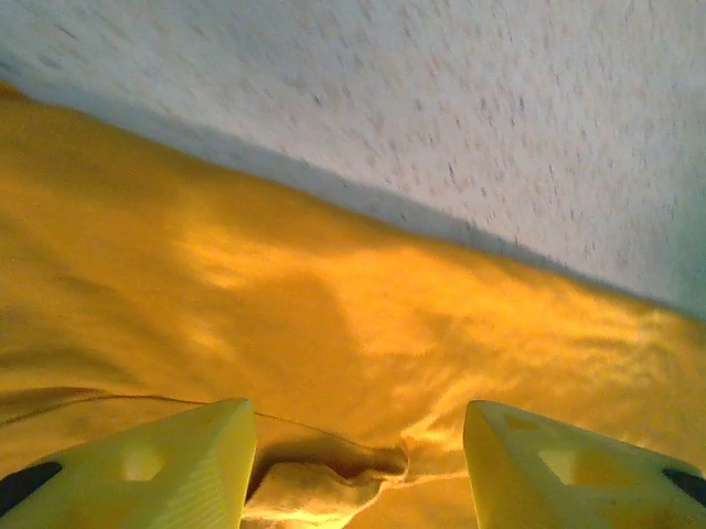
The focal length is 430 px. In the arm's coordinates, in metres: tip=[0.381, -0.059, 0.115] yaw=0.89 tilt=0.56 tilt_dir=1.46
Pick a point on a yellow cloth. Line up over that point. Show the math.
Yellow cloth: at (172, 281)
Going straight down, the gripper lands at: (254, 313)
Error right in the image ≈ -0.030 m
Error up in the image ≈ 0.016 m
Image right, in the arm's axes = (cos(yaw), sin(yaw)) = (cos(0.89), sin(0.89)) = (0.629, 0.777)
Image up, in the arm's axes = (-sin(yaw), cos(yaw)) = (-0.777, 0.629)
Move = error right · image right + error up · image up = -0.030 · (0.629, 0.777) + 0.016 · (-0.777, 0.629) = (-0.031, -0.013) m
New position = tip + move = (0.381, -0.059) + (-0.031, -0.013) = (0.350, -0.072) m
Length of the move = √((-0.031)² + (-0.013)²) = 0.034 m
Already lined up (within 0.02 m)? 0.034 ≥ 0.02, so no
